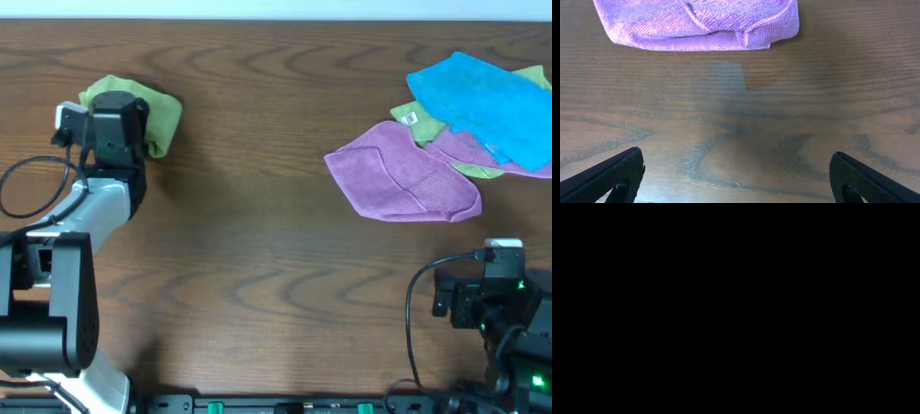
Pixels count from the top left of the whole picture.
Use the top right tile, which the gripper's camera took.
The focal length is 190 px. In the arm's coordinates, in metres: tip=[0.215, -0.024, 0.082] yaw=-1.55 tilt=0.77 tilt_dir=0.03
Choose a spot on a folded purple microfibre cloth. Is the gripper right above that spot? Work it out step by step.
Folded purple microfibre cloth: at (696, 18)
Where the gripper would land: (736, 164)
Error right in the image ≈ -0.040 m
Error up in the image ≈ 0.136 m
Image right, in the arm's axes = (cos(yaw), sin(yaw)) = (cos(-1.55), sin(-1.55)) = (0.021, -1.000)
Image up, in the arm's axes = (-sin(yaw), cos(yaw)) = (1.000, 0.021)
Move = error right × image right + error up × image up = -0.040 × (0.021, -1.000) + 0.136 × (1.000, 0.021) = (0.135, 0.043) m
New position = tip + move = (0.215, -0.024) + (0.135, 0.043) = (0.350, 0.019) m
Distance to move = √(0.135² + 0.043²) = 0.142 m
Lined up (within 0.02 m)? 0.142 ≥ 0.02, so no
